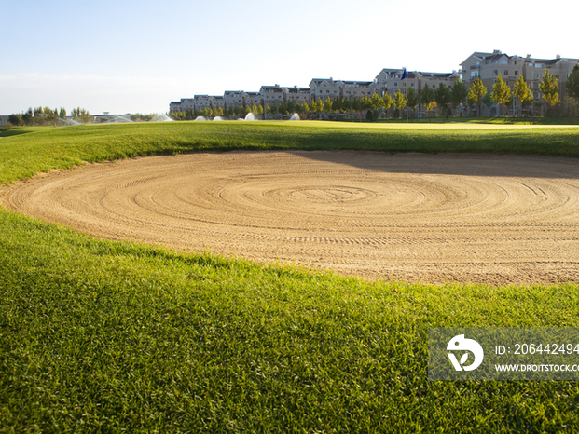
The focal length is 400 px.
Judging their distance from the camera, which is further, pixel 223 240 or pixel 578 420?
pixel 223 240

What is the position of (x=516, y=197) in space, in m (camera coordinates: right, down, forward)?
(5.86, -0.50, 10.50)

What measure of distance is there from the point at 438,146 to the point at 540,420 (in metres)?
17.1

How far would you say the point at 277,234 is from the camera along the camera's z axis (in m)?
7.72

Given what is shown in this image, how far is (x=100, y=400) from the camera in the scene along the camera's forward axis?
2905 millimetres

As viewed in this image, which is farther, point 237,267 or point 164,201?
point 164,201

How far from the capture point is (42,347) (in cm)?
334

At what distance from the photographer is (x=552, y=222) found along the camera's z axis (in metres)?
8.39

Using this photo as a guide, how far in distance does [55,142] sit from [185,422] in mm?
20373

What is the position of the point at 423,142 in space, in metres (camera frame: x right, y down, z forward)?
(6.39, -3.54, 19.23)

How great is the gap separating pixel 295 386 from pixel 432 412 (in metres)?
1.00

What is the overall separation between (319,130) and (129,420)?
22.5 metres

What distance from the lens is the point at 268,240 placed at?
289 inches

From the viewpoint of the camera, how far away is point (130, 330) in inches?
142

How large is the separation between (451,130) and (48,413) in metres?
24.4

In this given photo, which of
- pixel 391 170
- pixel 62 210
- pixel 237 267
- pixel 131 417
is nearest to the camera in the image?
pixel 131 417

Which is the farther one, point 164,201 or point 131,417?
point 164,201

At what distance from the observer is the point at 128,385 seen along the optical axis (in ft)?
9.90

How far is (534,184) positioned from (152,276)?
37.7 ft

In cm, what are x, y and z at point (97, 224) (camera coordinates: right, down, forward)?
(-395, 16, 815)

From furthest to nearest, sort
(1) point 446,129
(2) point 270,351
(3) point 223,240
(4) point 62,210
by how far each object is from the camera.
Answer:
1. (1) point 446,129
2. (4) point 62,210
3. (3) point 223,240
4. (2) point 270,351

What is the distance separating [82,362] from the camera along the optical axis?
3213 millimetres

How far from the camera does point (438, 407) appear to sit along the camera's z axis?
2.92 m
